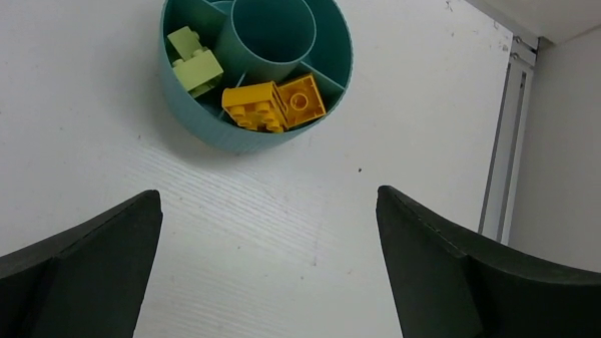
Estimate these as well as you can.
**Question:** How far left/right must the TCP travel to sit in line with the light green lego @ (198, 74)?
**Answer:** 5.3 cm left

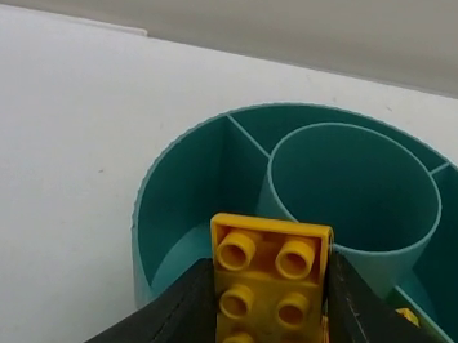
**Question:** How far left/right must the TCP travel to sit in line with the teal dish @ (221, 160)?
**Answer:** 2.7 cm left

